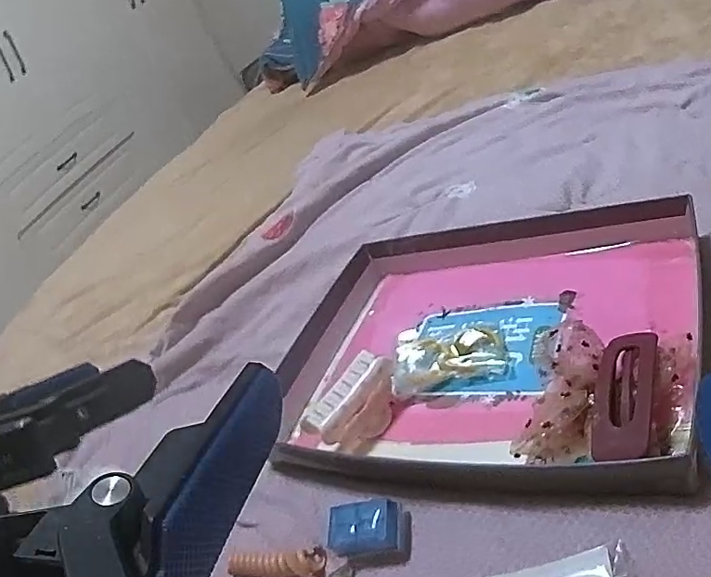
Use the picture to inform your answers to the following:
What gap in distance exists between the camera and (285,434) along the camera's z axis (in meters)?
0.44

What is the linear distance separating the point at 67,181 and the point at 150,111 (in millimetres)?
591

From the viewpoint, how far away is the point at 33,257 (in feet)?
6.91

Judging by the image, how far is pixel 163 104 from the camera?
2.65 m

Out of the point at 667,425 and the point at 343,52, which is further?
the point at 343,52

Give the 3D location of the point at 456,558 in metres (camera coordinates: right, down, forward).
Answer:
(0.048, 0.152, 0.289)

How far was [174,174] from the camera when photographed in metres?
1.46

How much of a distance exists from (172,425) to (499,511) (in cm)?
35.0

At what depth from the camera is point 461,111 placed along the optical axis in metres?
0.76

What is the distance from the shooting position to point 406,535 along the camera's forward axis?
31.8 centimetres

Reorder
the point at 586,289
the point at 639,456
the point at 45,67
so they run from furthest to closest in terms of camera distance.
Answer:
1. the point at 45,67
2. the point at 586,289
3. the point at 639,456

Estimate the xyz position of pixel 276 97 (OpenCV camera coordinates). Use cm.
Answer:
(-26.0, -57.1, 167.3)

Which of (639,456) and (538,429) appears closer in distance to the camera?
(639,456)

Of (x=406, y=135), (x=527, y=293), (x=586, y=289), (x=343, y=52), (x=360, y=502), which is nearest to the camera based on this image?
(x=360, y=502)

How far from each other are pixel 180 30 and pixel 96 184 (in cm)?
97.8

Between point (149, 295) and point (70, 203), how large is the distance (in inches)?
67.64

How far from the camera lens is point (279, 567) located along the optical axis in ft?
1.10

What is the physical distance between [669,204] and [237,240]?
631 mm

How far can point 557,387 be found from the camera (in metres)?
0.32

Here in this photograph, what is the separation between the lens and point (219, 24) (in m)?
2.82

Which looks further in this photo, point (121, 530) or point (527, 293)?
point (527, 293)

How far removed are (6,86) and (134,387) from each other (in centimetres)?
239.4

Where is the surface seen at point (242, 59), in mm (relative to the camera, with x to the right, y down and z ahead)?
(-664, -1217, 2920)
